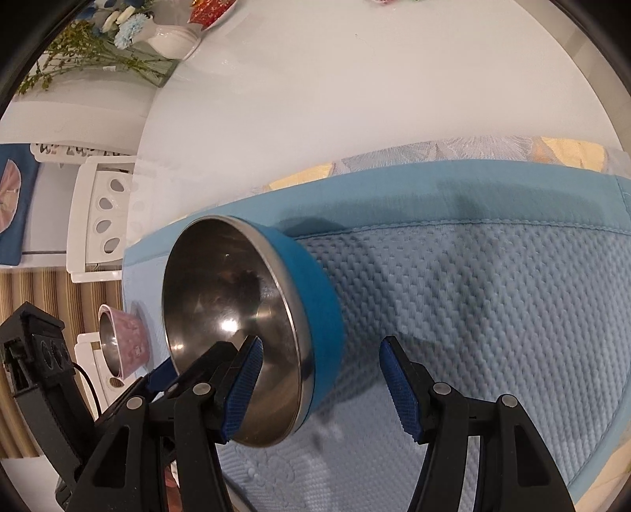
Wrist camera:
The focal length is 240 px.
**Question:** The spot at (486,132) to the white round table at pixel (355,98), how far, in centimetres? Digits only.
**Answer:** 7.4

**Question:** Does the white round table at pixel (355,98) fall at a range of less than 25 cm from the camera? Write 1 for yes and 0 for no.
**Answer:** 1

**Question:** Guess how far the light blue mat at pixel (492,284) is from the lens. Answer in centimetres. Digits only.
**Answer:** 8.2

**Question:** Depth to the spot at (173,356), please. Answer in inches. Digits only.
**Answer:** 4.9

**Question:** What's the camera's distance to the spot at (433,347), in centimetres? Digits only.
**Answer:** 9.7

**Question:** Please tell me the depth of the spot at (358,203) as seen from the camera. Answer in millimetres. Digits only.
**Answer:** 113

